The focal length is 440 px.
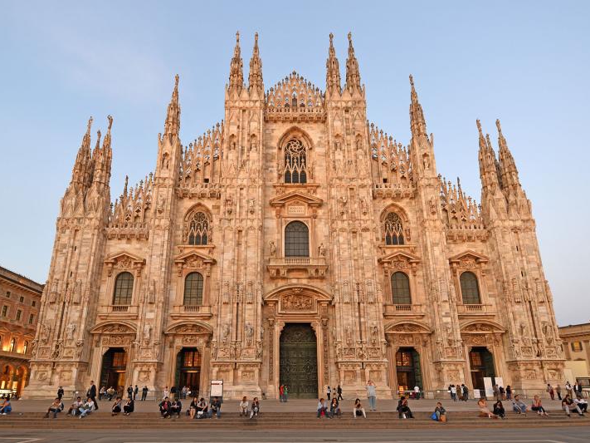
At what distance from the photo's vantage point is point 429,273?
30.4 metres

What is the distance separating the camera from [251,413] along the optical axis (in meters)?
19.6

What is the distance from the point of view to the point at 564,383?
2843cm

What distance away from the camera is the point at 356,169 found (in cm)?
3320

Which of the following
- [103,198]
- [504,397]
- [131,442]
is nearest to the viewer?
[131,442]

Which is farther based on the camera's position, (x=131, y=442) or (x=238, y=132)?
(x=238, y=132)

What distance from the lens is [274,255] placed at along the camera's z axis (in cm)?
3156

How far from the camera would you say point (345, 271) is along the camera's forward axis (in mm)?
30316

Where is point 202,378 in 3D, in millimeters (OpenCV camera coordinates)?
(-6122, 10338, 28869)

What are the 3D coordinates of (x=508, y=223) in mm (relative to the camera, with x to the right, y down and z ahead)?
(15751, 177, 31905)

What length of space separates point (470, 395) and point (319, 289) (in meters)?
12.0

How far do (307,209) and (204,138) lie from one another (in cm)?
1020

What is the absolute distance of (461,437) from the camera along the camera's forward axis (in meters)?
14.7

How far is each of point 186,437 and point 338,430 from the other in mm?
6177

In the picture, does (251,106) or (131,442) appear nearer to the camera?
(131,442)

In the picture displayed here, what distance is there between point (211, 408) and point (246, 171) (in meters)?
17.6

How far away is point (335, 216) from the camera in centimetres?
3167

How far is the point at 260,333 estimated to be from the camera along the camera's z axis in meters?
28.9

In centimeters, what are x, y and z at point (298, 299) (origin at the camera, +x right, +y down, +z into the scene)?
(24, 547, 3061)

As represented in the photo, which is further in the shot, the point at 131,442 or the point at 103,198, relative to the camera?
the point at 103,198

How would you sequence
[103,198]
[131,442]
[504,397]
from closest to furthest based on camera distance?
[131,442] → [504,397] → [103,198]

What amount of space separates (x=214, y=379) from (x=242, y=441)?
1484cm

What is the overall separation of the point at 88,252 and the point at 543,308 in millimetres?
31844
